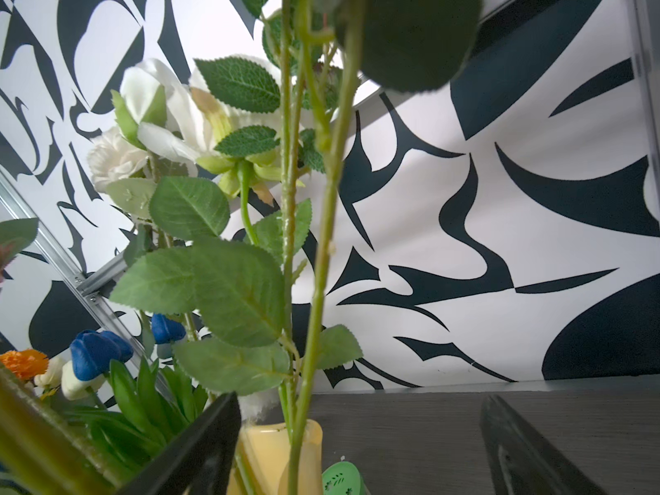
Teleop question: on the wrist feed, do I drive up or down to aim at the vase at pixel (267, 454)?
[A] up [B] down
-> B
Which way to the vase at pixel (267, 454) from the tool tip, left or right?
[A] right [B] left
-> B
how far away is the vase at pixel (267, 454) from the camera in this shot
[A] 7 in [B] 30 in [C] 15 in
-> A
